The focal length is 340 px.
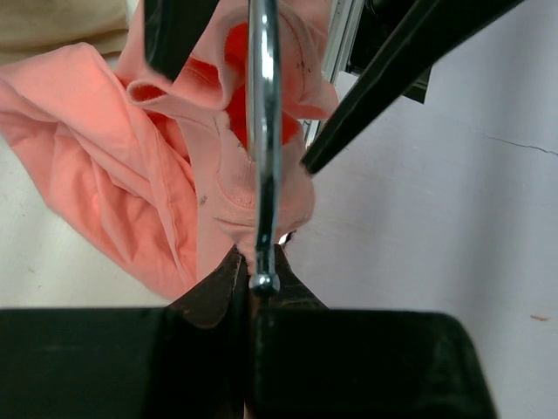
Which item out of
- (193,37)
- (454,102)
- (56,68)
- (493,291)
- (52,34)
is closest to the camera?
(193,37)

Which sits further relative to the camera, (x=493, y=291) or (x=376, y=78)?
(x=493, y=291)

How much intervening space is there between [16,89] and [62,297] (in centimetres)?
20.8

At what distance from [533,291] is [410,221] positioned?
0.635ft

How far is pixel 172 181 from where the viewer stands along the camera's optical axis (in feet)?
1.15

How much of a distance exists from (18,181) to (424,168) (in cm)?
47.1

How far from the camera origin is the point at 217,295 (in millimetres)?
89

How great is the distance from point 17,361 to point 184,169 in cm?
34.4

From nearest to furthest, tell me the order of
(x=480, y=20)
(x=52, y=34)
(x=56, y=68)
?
(x=480, y=20) < (x=56, y=68) < (x=52, y=34)

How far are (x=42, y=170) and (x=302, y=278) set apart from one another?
0.30m

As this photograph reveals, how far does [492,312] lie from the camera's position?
427 millimetres

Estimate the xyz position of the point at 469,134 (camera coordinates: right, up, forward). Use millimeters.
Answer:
(265, 105, 457)

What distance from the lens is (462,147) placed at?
45.2 centimetres

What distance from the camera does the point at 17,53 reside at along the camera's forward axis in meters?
0.37

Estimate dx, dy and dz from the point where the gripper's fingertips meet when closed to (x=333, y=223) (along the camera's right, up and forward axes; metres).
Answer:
(0.077, 0.004, 0.256)

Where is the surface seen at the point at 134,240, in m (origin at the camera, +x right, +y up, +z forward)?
(-0.144, -0.029, 0.357)

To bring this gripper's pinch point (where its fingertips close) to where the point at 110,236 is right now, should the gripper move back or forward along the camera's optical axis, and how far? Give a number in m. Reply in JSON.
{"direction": "forward", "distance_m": 0.206}

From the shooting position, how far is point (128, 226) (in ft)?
1.18

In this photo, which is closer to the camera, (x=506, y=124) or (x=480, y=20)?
(x=480, y=20)

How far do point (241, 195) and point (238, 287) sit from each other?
0.04 metres

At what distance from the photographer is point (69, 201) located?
1.157ft

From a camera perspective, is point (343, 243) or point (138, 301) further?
point (343, 243)

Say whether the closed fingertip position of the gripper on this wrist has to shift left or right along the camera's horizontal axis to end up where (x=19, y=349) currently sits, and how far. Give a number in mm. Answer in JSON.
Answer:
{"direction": "left", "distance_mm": 19}

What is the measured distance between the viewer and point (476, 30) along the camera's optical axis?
56 mm

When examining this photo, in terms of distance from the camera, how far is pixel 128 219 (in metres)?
0.36

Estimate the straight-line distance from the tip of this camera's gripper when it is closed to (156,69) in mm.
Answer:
86

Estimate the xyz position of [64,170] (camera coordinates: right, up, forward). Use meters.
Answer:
(-0.219, 0.044, 0.356)
